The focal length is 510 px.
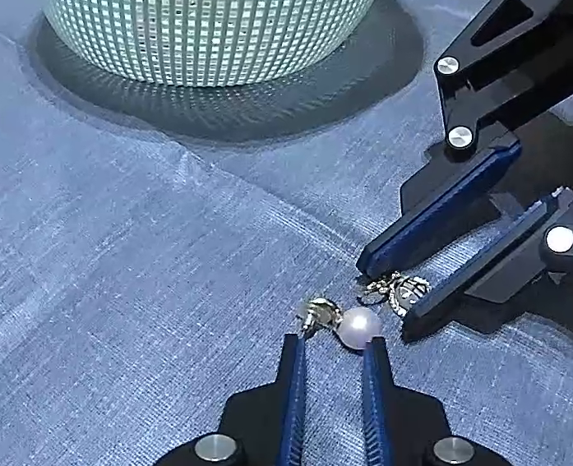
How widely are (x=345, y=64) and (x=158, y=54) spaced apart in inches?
3.67

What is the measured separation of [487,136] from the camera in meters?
0.147

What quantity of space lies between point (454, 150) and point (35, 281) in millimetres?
134

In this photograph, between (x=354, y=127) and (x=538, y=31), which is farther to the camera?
(x=354, y=127)

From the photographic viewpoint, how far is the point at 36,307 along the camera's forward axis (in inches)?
5.33

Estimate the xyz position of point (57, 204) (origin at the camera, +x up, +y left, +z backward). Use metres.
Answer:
(0.010, 0.078, -0.161)

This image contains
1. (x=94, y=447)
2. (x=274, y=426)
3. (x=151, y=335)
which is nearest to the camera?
(x=274, y=426)

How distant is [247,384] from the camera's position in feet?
0.422

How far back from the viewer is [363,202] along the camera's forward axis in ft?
0.571

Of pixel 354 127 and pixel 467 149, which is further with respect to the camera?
pixel 354 127

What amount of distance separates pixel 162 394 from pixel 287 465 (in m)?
0.055

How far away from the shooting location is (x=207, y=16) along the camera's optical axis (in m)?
0.159

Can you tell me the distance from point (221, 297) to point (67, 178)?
7.4cm

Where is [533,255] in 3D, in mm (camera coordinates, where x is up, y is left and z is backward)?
(-6, -67, -127)

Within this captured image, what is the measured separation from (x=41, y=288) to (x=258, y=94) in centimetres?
12.0

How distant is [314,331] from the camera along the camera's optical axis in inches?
5.50

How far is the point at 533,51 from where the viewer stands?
0.148 meters

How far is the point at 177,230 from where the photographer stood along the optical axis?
15.9 centimetres

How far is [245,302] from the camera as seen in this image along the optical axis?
0.144m

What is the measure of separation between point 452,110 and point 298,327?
0.272ft

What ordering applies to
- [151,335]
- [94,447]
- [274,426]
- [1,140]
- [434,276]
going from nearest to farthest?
1. [274,426]
2. [94,447]
3. [151,335]
4. [434,276]
5. [1,140]

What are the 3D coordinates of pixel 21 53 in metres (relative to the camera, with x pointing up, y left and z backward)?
(0.087, 0.133, -0.216)
